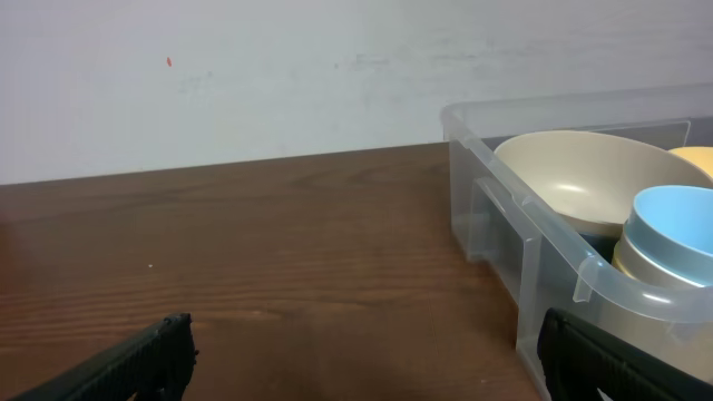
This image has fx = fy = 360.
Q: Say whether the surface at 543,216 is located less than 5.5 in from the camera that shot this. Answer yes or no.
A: no
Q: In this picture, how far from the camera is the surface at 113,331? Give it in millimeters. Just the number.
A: 316
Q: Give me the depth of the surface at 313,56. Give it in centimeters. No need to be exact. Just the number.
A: 55
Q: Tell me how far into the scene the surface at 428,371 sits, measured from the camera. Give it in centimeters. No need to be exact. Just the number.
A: 27
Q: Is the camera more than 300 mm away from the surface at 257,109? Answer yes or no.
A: yes
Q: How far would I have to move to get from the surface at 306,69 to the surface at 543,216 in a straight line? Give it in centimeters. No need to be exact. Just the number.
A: 45
